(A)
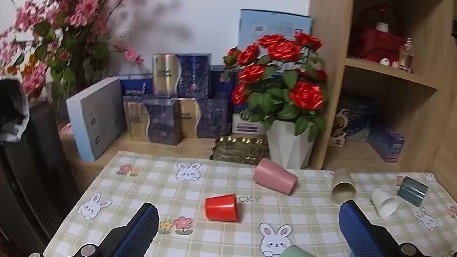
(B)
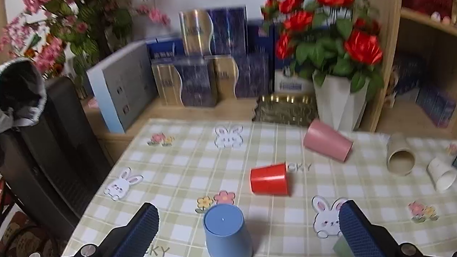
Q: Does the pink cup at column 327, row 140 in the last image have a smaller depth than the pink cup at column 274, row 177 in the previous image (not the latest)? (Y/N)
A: Y
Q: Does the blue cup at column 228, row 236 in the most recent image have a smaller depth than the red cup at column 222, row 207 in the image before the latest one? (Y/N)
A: Y
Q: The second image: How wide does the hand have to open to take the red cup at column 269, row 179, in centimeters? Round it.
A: 7 centimetres
